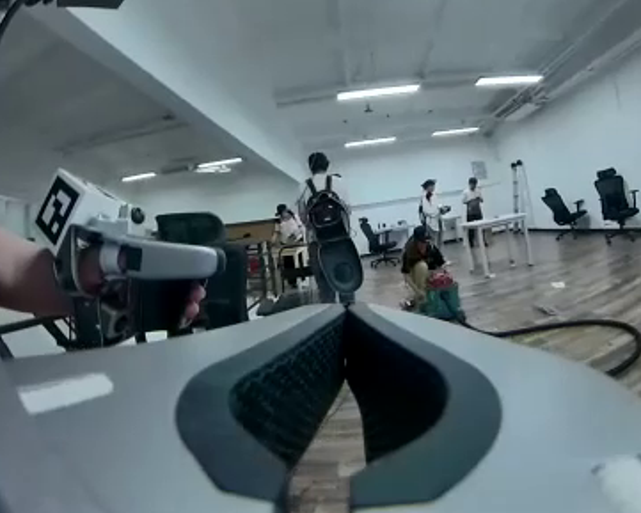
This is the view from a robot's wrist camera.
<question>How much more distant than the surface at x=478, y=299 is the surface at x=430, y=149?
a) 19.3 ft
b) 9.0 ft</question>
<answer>b</answer>
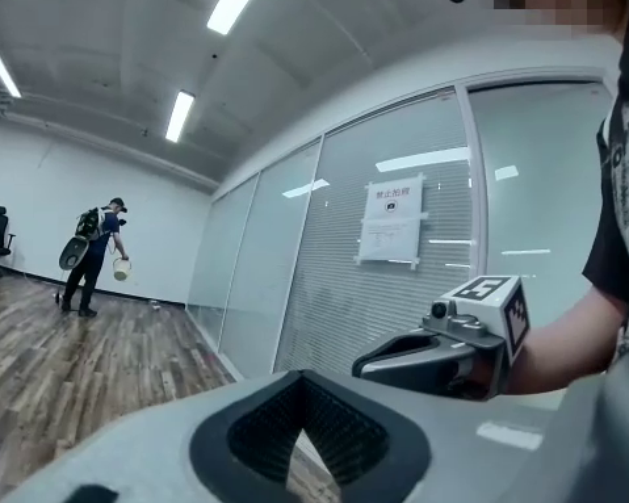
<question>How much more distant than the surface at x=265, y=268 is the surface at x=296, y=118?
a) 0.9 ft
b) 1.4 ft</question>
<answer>b</answer>
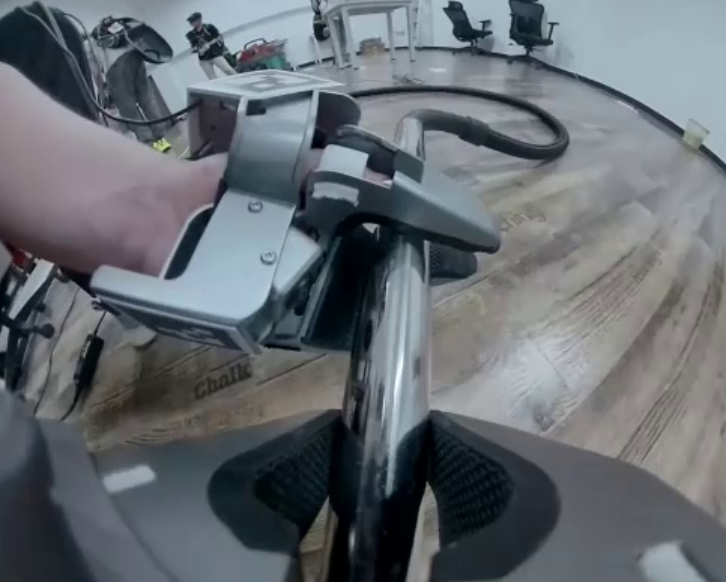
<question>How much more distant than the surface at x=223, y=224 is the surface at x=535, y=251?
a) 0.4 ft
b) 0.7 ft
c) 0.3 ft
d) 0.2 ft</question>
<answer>b</answer>
